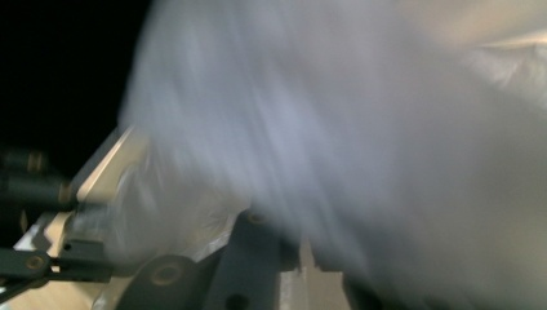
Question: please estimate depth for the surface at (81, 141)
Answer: 44.7 inches.

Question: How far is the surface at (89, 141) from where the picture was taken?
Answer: 46.4 inches.

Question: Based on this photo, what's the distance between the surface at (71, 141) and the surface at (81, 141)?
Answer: 1.9 inches.

